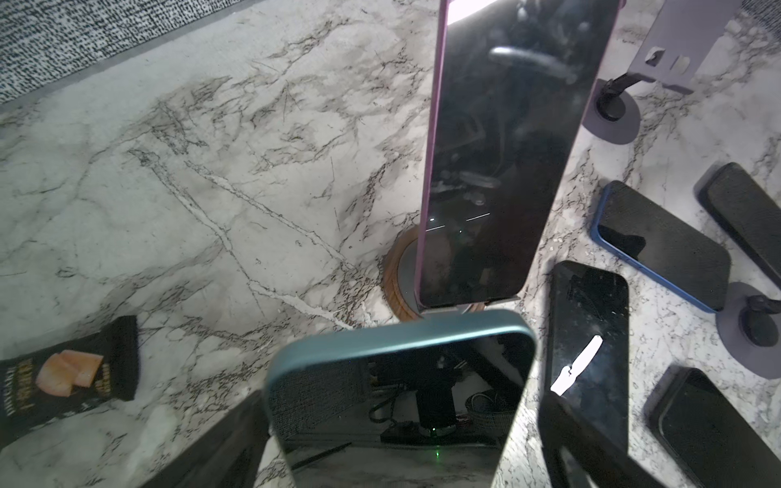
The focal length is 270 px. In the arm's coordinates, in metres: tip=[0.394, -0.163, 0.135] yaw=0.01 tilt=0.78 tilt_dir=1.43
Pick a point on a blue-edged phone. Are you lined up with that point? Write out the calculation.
Blue-edged phone: at (391, 404)
Going straight down, the gripper lands at: (399, 402)
Offset right in the picture ≈ -0.006 m
Offset up in the picture ≈ 0.005 m
Picture right, in the arm's axes = (cos(yaw), sin(yaw)) = (cos(0.01), sin(0.01)) = (1.000, 0.010)
Picture up, in the arm's axes = (-sin(yaw), cos(yaw)) = (-0.010, 1.000)
Move = offset right × picture right + offset up × picture up = -0.006 × (1.000, 0.010) + 0.005 × (-0.010, 1.000) = (-0.006, 0.005) m
Goal = tip + move = (0.394, -0.163) + (-0.006, 0.005) = (0.388, -0.158) m
Length of the move = √((-0.006)² + 0.005²) = 0.008 m
Lined up (within 0.02 m)? 0.008 < 0.02, so yes
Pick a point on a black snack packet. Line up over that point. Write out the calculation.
Black snack packet: at (82, 377)
Going straight down, the gripper lands at: (399, 402)
Offset right in the picture ≈ -0.183 m
Offset up in the picture ≈ 0.001 m
Picture right, in the arm's axes = (cos(yaw), sin(yaw)) = (cos(0.01), sin(0.01)) = (1.000, 0.010)
Picture up, in the arm's axes = (-sin(yaw), cos(yaw)) = (-0.010, 1.000)
Move = offset right × picture right + offset up × picture up = -0.183 × (1.000, 0.010) + 0.001 × (-0.010, 1.000) = (-0.183, -0.001) m
Goal = tip + move = (0.394, -0.163) + (-0.183, -0.001) = (0.211, -0.164) m
Length of the move = √((-0.183)² + (-0.001)²) = 0.183 m
Lined up to begin with (within 0.02 m)? 0.183 ≥ 0.02, so no
